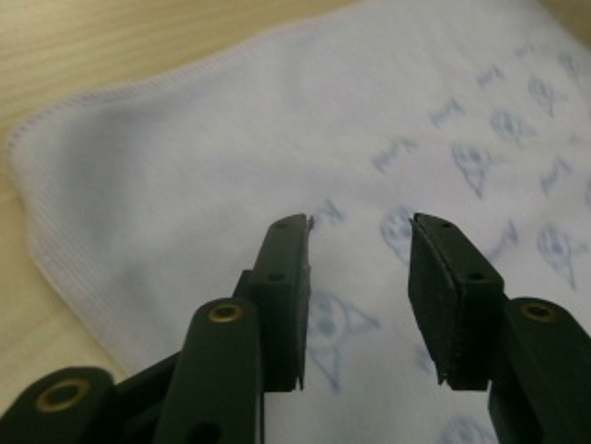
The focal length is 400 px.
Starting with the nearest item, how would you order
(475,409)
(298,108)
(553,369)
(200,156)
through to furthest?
(553,369)
(475,409)
(200,156)
(298,108)

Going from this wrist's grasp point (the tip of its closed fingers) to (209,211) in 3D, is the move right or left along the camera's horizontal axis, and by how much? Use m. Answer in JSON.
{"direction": "left", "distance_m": 0.047}

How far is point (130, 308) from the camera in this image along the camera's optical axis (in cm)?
12.3

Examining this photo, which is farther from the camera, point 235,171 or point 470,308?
point 235,171

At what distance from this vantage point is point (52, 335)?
0.115 metres

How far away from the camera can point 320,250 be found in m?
0.148

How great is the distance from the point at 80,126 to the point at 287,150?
0.075 m

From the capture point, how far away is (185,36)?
0.181m

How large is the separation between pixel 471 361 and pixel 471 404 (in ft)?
0.221

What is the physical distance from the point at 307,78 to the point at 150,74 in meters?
0.069

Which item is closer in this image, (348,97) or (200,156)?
(200,156)

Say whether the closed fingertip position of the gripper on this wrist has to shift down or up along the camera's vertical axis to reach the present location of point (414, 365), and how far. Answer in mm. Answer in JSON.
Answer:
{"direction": "down", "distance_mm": 42}

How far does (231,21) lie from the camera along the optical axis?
19.4cm

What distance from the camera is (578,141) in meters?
0.227

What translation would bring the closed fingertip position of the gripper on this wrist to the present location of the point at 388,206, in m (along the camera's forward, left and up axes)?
(0.054, -0.022, 0.014)

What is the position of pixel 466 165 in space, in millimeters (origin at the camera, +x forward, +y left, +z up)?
(191, -84, 28)

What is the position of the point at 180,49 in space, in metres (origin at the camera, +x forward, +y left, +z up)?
(0.176, 0.050, 0.075)

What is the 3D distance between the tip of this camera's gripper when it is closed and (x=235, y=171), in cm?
6.4

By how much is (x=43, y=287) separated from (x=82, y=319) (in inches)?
0.58

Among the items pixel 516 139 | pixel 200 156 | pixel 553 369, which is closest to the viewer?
pixel 553 369

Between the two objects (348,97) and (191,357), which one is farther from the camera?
(348,97)

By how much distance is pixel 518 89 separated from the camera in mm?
234

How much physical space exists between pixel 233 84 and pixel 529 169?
0.155 m

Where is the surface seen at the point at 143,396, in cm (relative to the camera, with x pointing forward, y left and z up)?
(6.4, 2.4, -2.7)

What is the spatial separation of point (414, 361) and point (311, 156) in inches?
3.51

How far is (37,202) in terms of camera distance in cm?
13.1

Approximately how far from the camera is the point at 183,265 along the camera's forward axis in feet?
0.437
